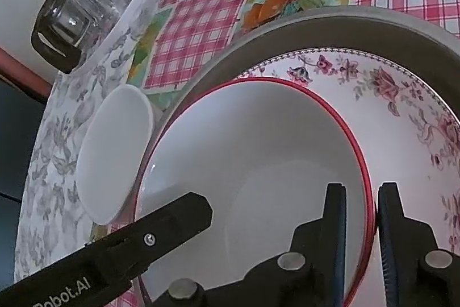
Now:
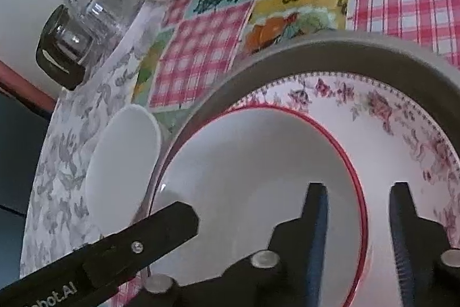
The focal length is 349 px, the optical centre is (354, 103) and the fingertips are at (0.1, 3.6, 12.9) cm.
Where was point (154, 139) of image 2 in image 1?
[146, 119]
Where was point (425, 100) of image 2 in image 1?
[433, 79]
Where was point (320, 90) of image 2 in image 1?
[321, 67]
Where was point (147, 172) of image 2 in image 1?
[138, 154]
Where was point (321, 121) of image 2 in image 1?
[325, 97]
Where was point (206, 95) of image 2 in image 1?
[202, 73]
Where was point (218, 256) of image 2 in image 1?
[210, 244]
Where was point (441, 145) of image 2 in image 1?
[451, 127]
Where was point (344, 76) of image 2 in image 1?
[347, 52]
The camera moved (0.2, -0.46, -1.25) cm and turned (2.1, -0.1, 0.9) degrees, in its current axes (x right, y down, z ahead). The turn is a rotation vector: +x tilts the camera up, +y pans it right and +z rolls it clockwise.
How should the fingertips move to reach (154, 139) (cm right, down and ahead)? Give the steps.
Same point in image 1: (146, 119)
Lens distortion: too large to triangulate
Depth by eye: about 24.2 cm
Right of the camera: about -15.8 cm
Down from the camera: about 2.8 cm
From the fingertips = (right, down, depth) - fingertips = (-15.8, 2.8, 24.2) - (0.1, 3.6, 12.9) = (-15.9, -0.8, 11.3) cm
If I closed now, would that point be between the fingertips? no
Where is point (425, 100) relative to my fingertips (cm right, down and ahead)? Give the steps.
Same point in image 1: (433, 79)
Lens distortion: small
Corrected for the turn = (433, 79) rotated by (-2.1, 0.1, -0.9) degrees = (433, 91)
Disparity in y = 91 - 100 = -9 px, too small to triangulate
Depth by eye: about 17.3 cm
Right of the camera = (x - centre x) * depth / focal length = (425 - 354) * 17.3 / 349 = 3.5 cm
Down from the camera = (y - centre y) * depth / focal length = (100 - 103) * 17.3 / 349 = -0.1 cm
From the fingertips = (right, down, depth) - fingertips = (3.5, -0.1, 17.3) - (0.1, 3.6, 12.9) = (3.4, -3.7, 4.4) cm
If I closed now, would that point be between the fingertips? no
